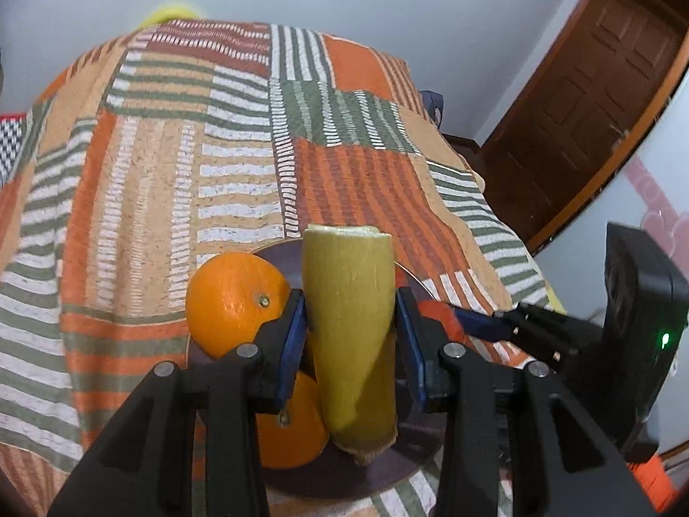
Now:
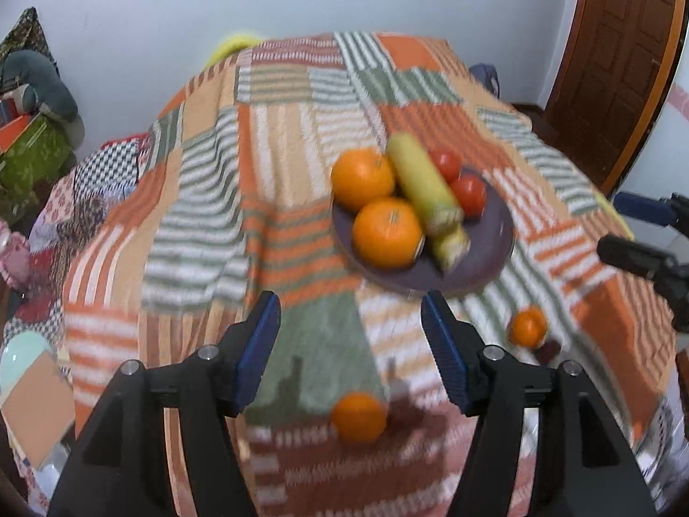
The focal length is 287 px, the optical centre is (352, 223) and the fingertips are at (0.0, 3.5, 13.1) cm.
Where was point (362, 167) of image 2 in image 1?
[234, 297]
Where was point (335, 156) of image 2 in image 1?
[213, 229]
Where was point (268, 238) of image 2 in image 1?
[102, 375]
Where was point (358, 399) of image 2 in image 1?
out of view
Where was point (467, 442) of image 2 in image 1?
out of view
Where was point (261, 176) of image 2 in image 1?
[98, 257]
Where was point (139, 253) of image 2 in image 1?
out of view
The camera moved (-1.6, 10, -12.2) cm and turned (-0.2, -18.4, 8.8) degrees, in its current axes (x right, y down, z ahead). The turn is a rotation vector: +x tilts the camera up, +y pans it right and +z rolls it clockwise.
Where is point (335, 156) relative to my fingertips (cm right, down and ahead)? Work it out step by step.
Same point in image 1: (213, 229)
Lens distortion: small
Corrected for the turn = (213, 229) rotated by (0.2, 18.4, -8.8) degrees = (316, 240)
Parallax in y = 240 - 156 = 84 px
Pixels from centre = 240 - 223 = 17 px
Depth = (focal length · move down - pixels from centre · move ahead) / parallax = (287 · 10 - 17 · (-12.2)) / 84 = (2870 - (-207.4)) / 84 = 3077.4 / 84 = 36.6 cm
Right of the camera = (x - centre x) · depth / focal length = (335 - 352) · 36.6 / 287 = -2.2 cm
Down from the camera = (y - centre y) · depth / focal length = (156 - 223) · 36.6 / 287 = -8.5 cm
From the fingertips = (right, down, depth) - fingertips = (-2.2, -8.5, 36.6) - (0.0, 3.5, 13.1) = (-2.2, -12.0, 23.5) cm
If I closed now, would that point be between the fingertips? no
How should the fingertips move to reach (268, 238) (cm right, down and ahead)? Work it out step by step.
Same point in image 1: (102, 375)
Lens distortion: too large to triangulate
Depth by eye ≈ 27.4 cm
Right of the camera ≈ -8.3 cm
Down from the camera ≈ 1.5 cm
From the fingertips = (right, down, depth) - fingertips = (-8.3, 1.5, 27.4) - (0.0, 3.5, 13.1) = (-8.3, -2.0, 14.3) cm
If I closed now, would that point be between the fingertips? no
